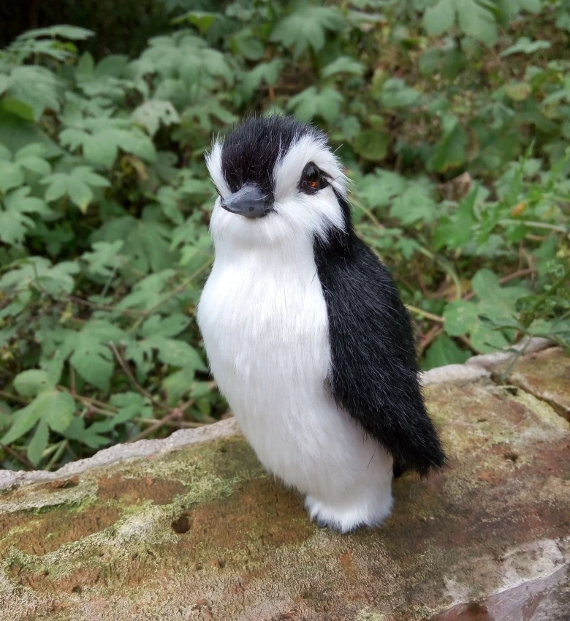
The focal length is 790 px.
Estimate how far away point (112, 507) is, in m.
0.371
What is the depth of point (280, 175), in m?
0.302
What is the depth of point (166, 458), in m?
0.405
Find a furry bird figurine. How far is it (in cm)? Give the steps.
Pixel: (309, 327)
Opposite edges: (251, 119), (370, 526)
Size in the image = sqrt((370 - 251)^2 + (526 - 119)^2) = 424 px
Real size ≈ 17.0 cm
Depth = focal length * real size / size in the image = 790 * 17.0 / 424 = 31.7 cm
